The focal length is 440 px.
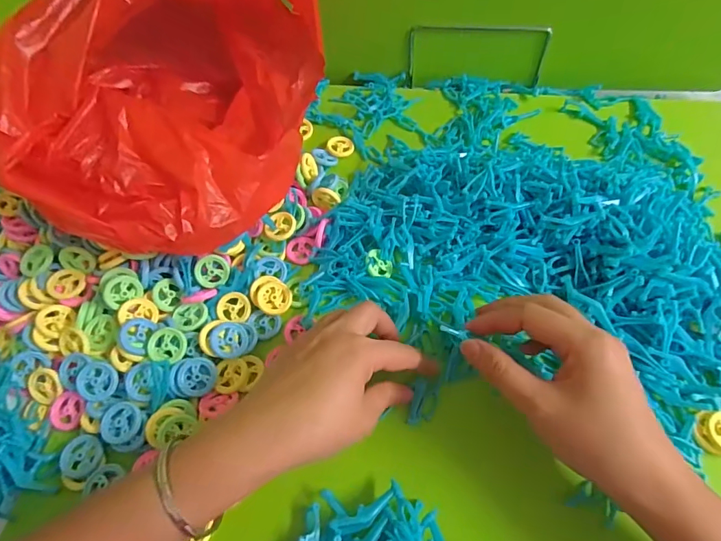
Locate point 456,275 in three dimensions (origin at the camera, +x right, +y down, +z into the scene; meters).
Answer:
(0.085, 0.005, 0.384)

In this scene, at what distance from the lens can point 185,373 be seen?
0.339 metres

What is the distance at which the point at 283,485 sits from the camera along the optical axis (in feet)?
1.004

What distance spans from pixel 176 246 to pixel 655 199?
0.396 metres

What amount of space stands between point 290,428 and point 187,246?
0.528ft

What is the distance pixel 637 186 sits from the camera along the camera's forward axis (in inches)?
15.02

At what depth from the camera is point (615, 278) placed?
350 mm

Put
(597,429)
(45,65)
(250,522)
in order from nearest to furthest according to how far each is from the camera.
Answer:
(597,429), (250,522), (45,65)

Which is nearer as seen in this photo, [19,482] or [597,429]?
[597,429]

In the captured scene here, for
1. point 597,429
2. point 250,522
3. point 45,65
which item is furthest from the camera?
point 45,65

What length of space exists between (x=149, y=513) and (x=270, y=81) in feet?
1.205

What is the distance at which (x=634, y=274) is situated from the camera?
1.138 ft

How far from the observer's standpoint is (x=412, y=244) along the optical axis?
394 mm

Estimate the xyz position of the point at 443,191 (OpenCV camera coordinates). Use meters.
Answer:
(0.077, -0.074, 0.406)

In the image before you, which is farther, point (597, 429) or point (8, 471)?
point (8, 471)

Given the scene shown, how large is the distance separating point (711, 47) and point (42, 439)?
76.6cm

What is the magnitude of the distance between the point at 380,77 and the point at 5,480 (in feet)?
1.707

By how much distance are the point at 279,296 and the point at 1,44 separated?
281mm

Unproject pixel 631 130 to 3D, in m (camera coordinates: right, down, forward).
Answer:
(0.287, -0.148, 0.462)

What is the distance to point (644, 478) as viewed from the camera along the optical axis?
0.229 metres

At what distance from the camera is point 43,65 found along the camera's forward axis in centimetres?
33.8

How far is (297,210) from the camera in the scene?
0.417m

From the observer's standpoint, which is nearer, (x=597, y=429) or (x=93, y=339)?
(x=597, y=429)
